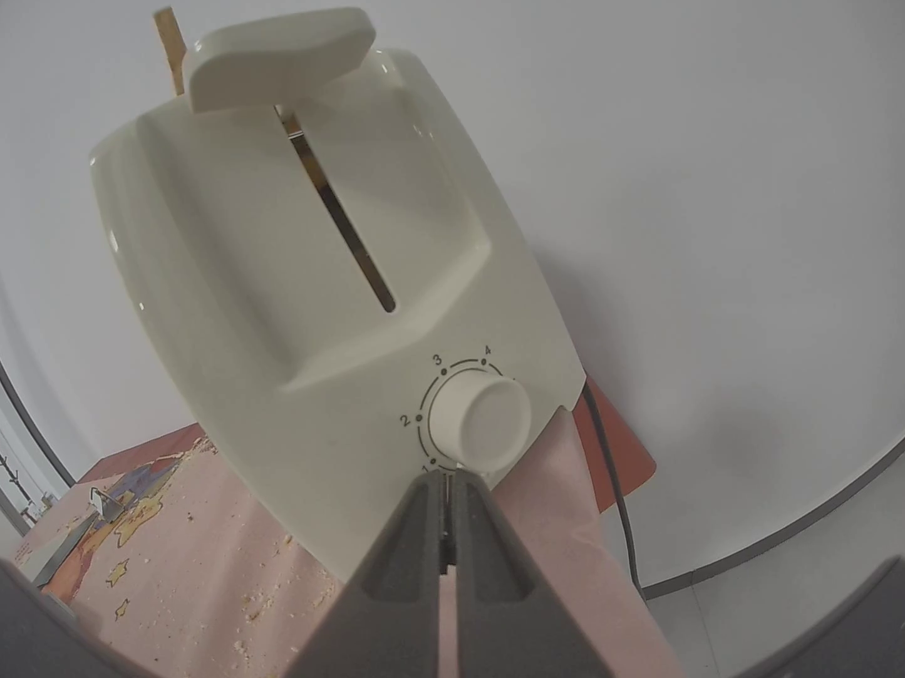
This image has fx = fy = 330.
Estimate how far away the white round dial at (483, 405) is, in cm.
8.9
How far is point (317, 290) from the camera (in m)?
0.080
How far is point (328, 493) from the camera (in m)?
0.074
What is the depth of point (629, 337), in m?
0.283
